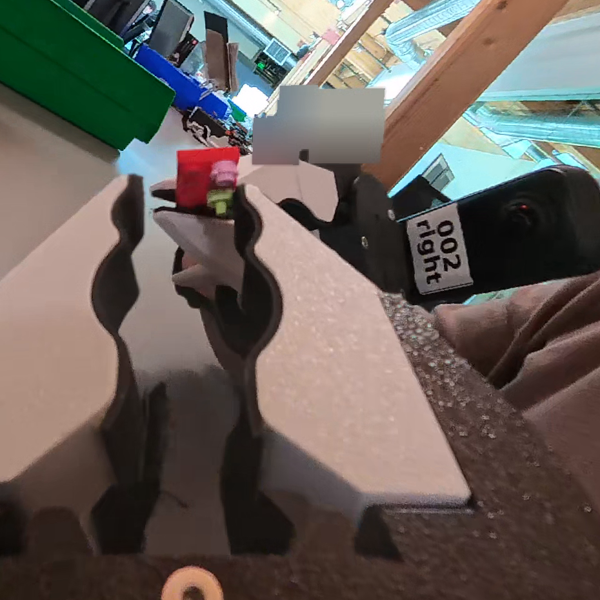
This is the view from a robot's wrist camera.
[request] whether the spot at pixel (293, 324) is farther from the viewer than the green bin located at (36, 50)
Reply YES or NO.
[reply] NO
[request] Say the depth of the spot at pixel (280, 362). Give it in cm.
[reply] 8.3 cm
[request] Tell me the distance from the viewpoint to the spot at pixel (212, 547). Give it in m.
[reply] 0.226 m
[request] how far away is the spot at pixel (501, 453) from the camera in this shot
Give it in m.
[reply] 0.078 m
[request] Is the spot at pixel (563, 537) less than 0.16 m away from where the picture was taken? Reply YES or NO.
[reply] YES
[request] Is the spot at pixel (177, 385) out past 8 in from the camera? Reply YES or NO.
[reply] YES
